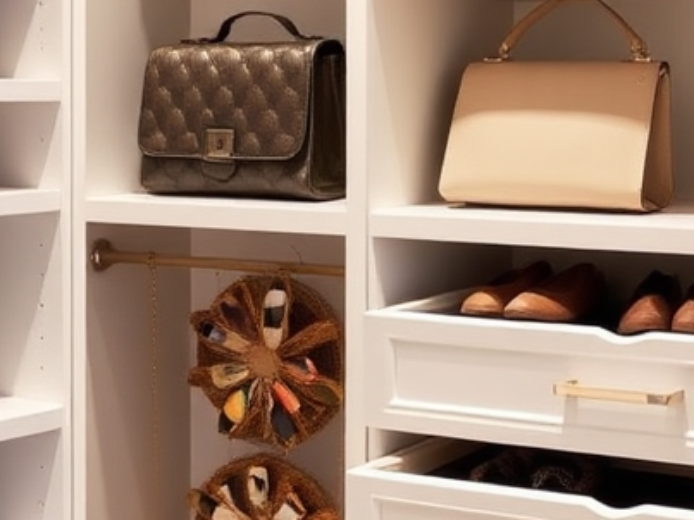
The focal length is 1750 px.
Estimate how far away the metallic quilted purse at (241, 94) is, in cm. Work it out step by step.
Edges: (140, 106), (344, 106)
Actual size ≈ 26.1 cm
Apparent size = 344 − 140 = 204 px
Depth = focal length × actual size / apparent size = 1750 × 26.1 / 204 = 223.9 cm
